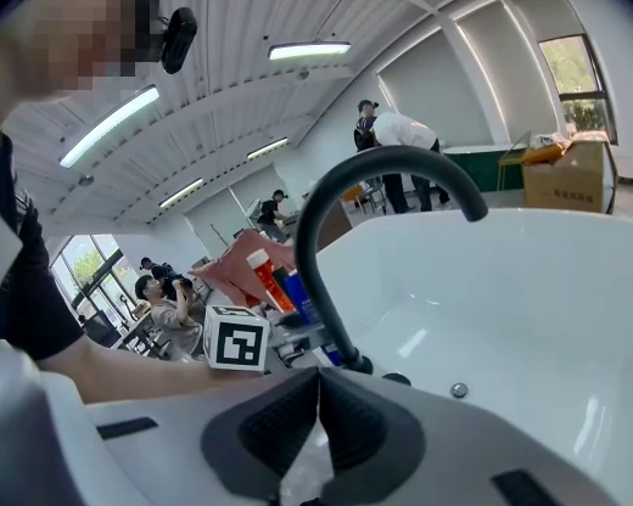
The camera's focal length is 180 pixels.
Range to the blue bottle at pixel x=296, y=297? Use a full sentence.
The distance between the lens and the blue bottle at pixel x=296, y=297 is 0.29 m.
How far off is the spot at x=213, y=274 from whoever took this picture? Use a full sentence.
The camera is separated from the spot at x=213, y=274 by 1.11 m.
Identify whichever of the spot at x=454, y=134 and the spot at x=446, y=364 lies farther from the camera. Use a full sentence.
Between the spot at x=454, y=134 and the spot at x=446, y=364, the greater distance from the camera belongs to the spot at x=454, y=134.
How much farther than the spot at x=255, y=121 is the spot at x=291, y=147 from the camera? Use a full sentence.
The difference in camera distance, the spot at x=291, y=147 minus the spot at x=255, y=121, is 2.18 m.
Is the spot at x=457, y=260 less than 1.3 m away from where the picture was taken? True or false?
true
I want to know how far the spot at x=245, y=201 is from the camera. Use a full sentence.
Relative to the camera, the spot at x=245, y=201 sits at a depth of 5.39 m.
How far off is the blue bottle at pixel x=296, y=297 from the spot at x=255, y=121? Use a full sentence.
The distance from the spot at x=255, y=121 to the blue bottle at pixel x=296, y=297 is 4.50 m.
